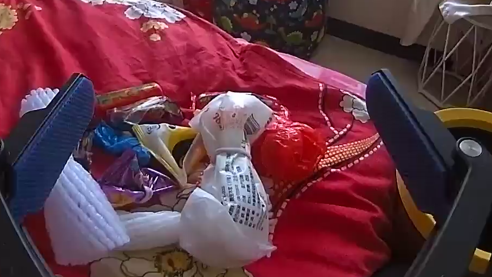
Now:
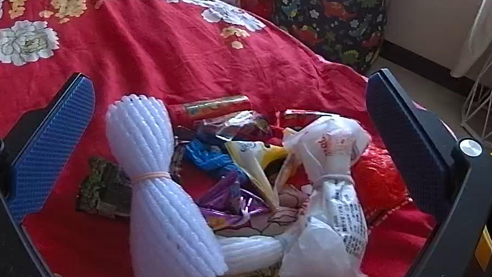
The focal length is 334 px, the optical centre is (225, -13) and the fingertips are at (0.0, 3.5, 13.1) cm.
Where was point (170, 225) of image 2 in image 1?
[70, 199]
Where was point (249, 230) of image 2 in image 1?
[159, 206]
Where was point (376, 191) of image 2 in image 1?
[285, 163]
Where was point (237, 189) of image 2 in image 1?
[137, 167]
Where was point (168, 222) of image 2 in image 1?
[68, 196]
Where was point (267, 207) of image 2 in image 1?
[175, 184]
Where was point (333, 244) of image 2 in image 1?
[217, 213]
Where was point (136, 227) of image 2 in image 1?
[48, 205]
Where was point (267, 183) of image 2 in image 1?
[173, 161]
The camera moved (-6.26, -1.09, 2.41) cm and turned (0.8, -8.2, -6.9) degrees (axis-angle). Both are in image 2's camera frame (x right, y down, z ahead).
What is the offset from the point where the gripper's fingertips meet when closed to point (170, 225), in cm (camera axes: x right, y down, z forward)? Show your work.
Match in image 1: (70, 199)
Lens distortion: too large to triangulate
Estimated depth ~ 16.3 cm
Right of the camera ~ -3.3 cm
Down from the camera ~ 14.4 cm
From the fingertips = (right, down, depth) - fingertips = (-3.3, 14.4, 16.3) - (0.0, 3.5, 13.1) = (-3.3, 10.9, 3.2) cm
Between the fingers? no
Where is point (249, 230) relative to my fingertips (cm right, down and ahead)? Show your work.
Match in image 1: (159, 206)
Lens distortion: too large to triangulate
Estimated depth ~ 21.2 cm
Right of the camera ~ 1.9 cm
Down from the camera ~ 19.1 cm
From the fingertips = (right, down, depth) - fingertips = (1.9, 19.1, 21.2) - (0.0, 3.5, 13.1) = (1.9, 15.6, 8.1) cm
Between the fingers? no
